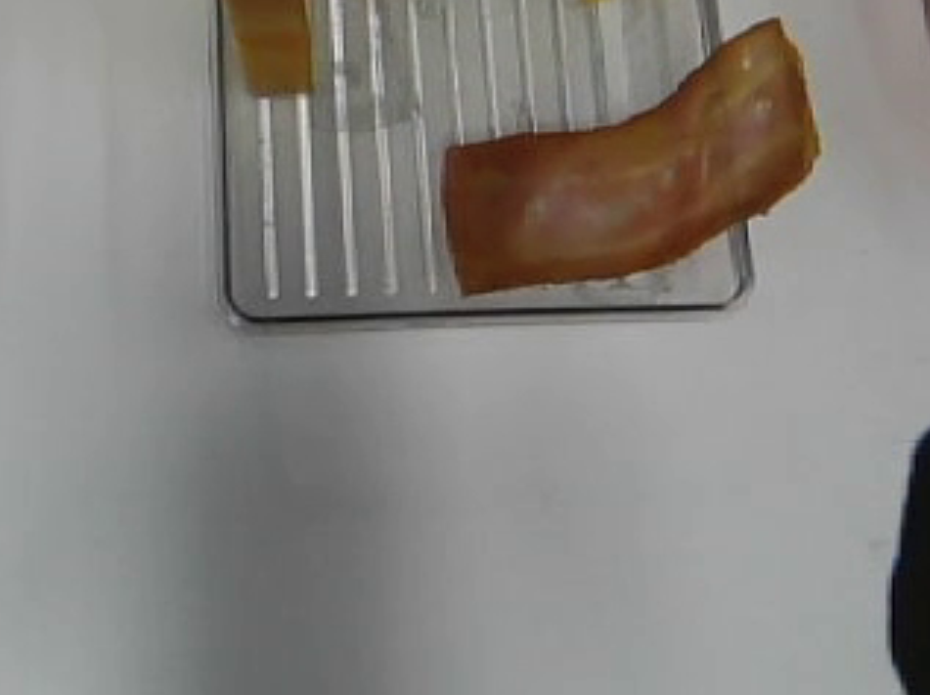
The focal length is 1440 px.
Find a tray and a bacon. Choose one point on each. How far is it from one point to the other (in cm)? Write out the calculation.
Tray: at (456, 27), depth ≈ 42.1 cm
Bacon: at (599, 203), depth ≈ 40.5 cm
Difference in the image plane ≈ 6.4 cm
Depth difference = 42.1 − 40.5 = 1.6 cm
Distance = √(difference in the image plane² + depth difference²) = √(6.4² + 1.6²) = 6.6 cm
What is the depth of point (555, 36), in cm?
42.4
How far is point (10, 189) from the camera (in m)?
0.39
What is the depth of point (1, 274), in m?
0.39
